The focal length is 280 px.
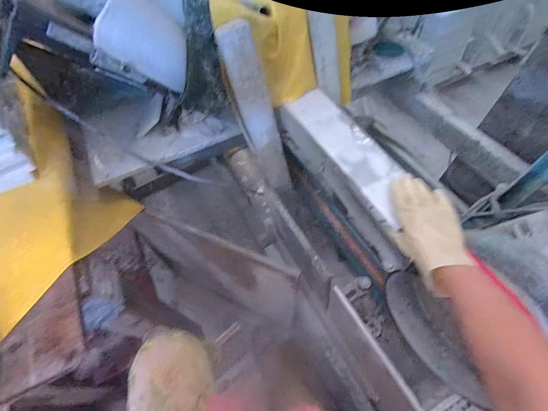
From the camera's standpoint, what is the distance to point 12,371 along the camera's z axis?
1.266 feet

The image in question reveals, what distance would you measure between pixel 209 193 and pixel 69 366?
112.1 centimetres

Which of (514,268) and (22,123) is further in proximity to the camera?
(22,123)

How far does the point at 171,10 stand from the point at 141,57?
99mm

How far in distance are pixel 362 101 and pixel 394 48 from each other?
23.69 inches

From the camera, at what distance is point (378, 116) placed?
1.570 m

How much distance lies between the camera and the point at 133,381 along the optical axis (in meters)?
0.355

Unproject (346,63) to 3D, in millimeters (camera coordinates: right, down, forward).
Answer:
(182, -358, 706)

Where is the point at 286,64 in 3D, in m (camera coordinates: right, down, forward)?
(0.028, -0.329, 0.656)

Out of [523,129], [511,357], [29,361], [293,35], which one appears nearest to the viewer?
[511,357]

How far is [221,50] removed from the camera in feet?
1.833

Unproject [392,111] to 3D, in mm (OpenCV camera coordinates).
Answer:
(657, -519, 1557)

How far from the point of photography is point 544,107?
3.170ft

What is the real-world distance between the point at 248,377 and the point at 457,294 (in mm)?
969

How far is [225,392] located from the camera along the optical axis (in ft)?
3.394

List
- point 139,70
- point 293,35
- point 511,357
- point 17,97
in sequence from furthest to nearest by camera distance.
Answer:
point 17,97 → point 293,35 → point 139,70 → point 511,357

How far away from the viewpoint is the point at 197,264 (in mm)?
1149

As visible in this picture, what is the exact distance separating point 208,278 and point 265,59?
2.808ft

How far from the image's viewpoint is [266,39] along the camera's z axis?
61.2cm

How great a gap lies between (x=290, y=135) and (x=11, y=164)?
1.871 feet

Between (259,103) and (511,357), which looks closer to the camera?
(511,357)

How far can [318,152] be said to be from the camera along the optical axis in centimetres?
61.2

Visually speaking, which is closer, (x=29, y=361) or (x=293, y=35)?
(x=29, y=361)
